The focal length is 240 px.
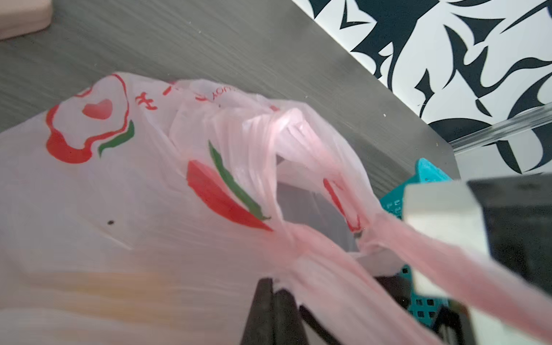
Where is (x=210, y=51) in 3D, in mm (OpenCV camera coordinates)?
(-85, -148, 305)

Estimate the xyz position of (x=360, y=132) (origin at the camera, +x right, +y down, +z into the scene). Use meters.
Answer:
(0.165, -0.075, 0.477)

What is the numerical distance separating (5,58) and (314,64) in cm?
40.7

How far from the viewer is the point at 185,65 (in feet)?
0.907

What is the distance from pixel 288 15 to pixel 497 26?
0.469 m

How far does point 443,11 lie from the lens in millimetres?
507

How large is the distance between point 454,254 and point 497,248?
0.010 metres

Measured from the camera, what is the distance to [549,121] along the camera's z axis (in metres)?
0.684

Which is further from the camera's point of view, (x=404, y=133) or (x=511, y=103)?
(x=511, y=103)

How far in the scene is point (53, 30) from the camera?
0.664 feet

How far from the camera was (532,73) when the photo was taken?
1.991ft

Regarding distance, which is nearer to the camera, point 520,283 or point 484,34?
point 520,283

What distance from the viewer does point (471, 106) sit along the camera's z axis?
28.08 inches

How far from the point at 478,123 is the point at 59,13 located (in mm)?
1001

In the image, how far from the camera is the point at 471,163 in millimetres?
805

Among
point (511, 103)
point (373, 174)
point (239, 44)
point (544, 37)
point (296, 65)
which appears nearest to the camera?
point (239, 44)

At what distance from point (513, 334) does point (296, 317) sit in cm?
5.9

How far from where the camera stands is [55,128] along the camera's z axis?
0.593 feet

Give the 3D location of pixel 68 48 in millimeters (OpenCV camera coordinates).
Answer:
(-185, -103, 206)

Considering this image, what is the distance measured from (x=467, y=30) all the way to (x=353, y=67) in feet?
0.861

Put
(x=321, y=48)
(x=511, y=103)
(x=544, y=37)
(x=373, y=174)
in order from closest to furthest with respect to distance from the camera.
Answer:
(x=373, y=174) → (x=321, y=48) → (x=544, y=37) → (x=511, y=103)

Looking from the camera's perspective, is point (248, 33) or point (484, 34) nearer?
point (248, 33)

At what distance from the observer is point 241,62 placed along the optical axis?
334 millimetres
